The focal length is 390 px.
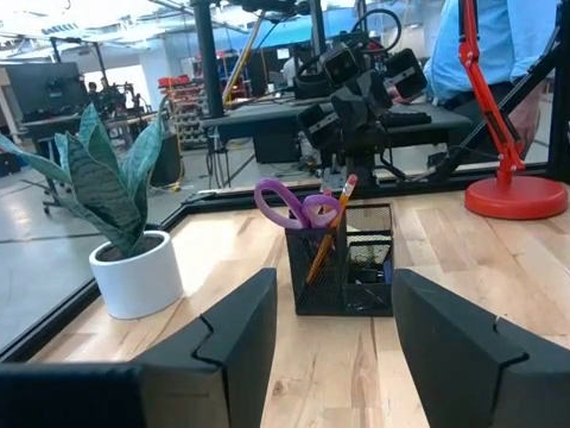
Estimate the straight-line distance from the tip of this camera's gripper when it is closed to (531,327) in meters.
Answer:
0.325

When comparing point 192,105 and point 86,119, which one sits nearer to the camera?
point 86,119

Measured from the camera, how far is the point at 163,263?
46.4cm

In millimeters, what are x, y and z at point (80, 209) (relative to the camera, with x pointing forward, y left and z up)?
(417, 218, 4)

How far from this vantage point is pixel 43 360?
0.398 metres

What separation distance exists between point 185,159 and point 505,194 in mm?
3546

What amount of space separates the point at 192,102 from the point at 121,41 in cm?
125.5

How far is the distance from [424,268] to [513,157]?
275 mm

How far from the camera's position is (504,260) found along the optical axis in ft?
1.481

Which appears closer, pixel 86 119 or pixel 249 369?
pixel 249 369

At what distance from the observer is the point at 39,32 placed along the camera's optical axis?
13.898 ft

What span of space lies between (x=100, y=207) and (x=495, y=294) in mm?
432

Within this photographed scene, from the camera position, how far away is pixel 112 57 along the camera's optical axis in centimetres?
436.2

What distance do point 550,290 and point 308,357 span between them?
0.263 m

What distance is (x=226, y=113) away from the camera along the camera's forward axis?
1163 mm

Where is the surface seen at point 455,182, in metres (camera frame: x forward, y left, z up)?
(0.698, -0.316, 0.058)

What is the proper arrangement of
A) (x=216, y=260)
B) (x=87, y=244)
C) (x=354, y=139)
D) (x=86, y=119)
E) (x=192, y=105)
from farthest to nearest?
1. (x=192, y=105)
2. (x=87, y=244)
3. (x=354, y=139)
4. (x=216, y=260)
5. (x=86, y=119)

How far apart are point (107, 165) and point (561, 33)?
70.2 centimetres

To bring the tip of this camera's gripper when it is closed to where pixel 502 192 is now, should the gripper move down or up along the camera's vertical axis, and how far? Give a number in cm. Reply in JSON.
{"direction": "up", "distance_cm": 5.5}

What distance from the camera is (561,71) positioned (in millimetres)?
618

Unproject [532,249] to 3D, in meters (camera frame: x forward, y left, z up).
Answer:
(0.466, -0.311, -0.044)

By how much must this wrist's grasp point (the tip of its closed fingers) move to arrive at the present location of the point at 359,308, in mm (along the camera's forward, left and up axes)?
(279, -61, -76)

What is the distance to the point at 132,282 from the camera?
442 mm

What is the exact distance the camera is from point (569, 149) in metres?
0.645

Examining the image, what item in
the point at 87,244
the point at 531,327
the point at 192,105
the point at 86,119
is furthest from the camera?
the point at 192,105

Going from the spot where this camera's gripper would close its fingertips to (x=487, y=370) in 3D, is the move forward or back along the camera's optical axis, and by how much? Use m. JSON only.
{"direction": "back", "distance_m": 0.049}
